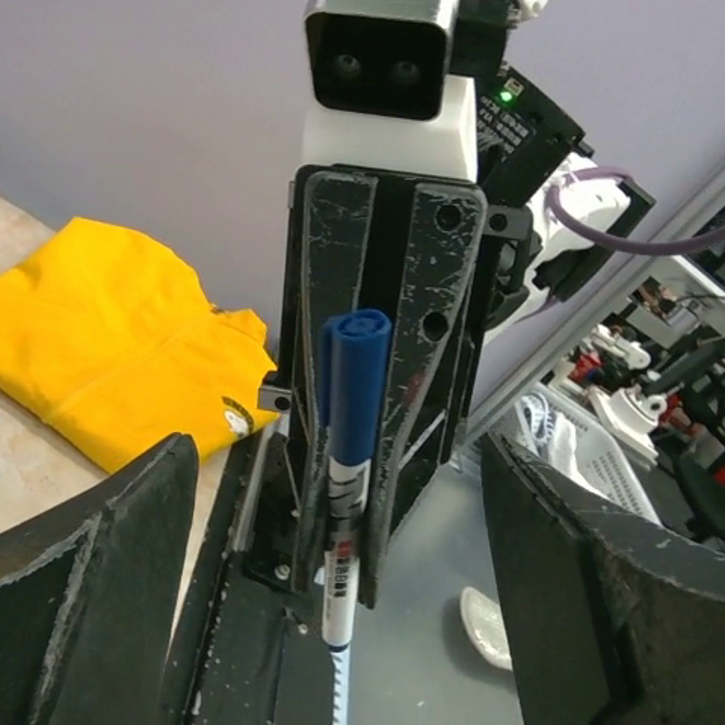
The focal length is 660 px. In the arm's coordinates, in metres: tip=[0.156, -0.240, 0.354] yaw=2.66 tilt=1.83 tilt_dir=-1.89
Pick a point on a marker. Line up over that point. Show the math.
Marker: at (360, 331)
Going straight down, the gripper lands at: (337, 447)
Error right in the image ≈ -0.011 m, after correcting for the viewing angle (in raw pixels, the point is right of the landing spot)
Error up in the image ≈ 0.003 m
Image right, in the arm's axes = (cos(yaw), sin(yaw)) = (cos(2.66), sin(2.66)) = (-0.886, 0.463)
Image up, in the arm's axes = (-sin(yaw), cos(yaw)) = (-0.463, -0.886)
Move = error right × image right + error up × image up = -0.011 × (-0.886, 0.463) + 0.003 × (-0.463, -0.886) = (0.008, -0.008) m
New position = tip + move = (0.156, -0.240) + (0.008, -0.008) = (0.164, -0.248) m
Length of the move = √(0.008² + (-0.008)²) = 0.011 m
Lined up already (within 0.02 m)? 0.011 < 0.02, so yes
